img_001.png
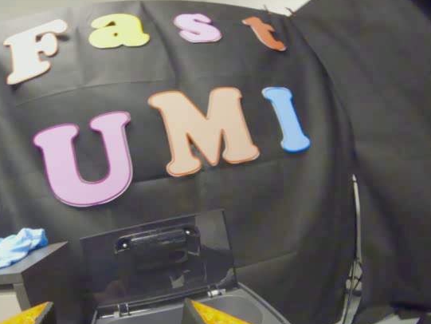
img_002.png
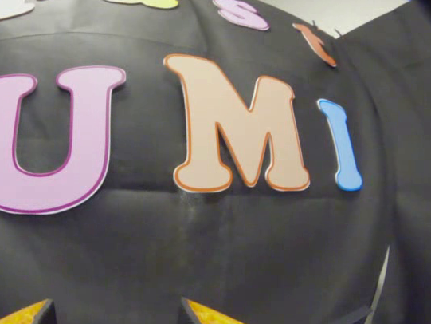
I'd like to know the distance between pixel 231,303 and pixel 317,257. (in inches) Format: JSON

{"value_in": 7.9}

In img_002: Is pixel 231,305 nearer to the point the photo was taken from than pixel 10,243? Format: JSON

{"value": false}

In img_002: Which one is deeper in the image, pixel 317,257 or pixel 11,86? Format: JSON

{"value": "pixel 317,257"}

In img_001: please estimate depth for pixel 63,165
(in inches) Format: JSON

{"value_in": 27.1}

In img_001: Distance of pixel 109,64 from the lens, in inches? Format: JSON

{"value_in": 32.1}

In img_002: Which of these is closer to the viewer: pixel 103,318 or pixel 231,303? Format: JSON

{"value": "pixel 103,318"}

